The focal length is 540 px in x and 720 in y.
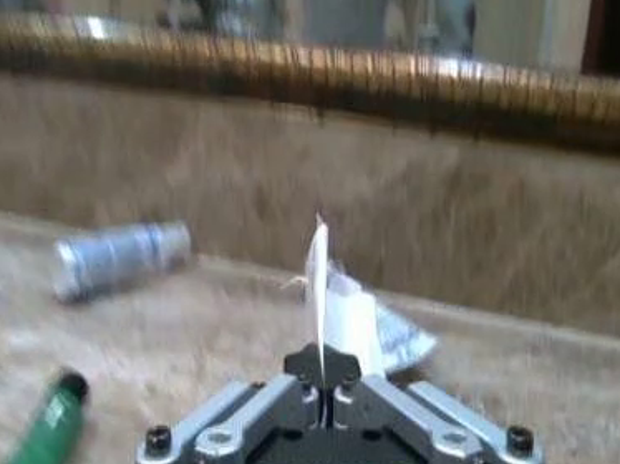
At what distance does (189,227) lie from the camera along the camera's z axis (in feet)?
1.889

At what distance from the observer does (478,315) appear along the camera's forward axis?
0.530 meters

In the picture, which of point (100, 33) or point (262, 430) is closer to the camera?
point (262, 430)

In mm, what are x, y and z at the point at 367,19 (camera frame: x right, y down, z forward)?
(129, -368, 1221)

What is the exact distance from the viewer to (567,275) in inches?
20.02

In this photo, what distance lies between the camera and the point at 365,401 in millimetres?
172

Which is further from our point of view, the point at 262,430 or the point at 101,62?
the point at 101,62

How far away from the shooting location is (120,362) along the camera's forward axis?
0.407 metres

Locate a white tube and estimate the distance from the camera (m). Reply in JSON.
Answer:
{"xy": [123, 257], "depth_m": 0.495}

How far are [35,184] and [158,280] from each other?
19.7cm

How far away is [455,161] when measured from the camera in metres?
0.511

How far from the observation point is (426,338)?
43.1cm

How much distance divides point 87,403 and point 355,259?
0.911 feet

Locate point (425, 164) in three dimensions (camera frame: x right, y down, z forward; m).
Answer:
(0.109, -0.049, 0.517)

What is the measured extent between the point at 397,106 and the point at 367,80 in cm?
3.4

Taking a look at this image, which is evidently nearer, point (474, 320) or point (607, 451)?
point (607, 451)

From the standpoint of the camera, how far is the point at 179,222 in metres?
0.578

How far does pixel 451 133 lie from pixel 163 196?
0.302m
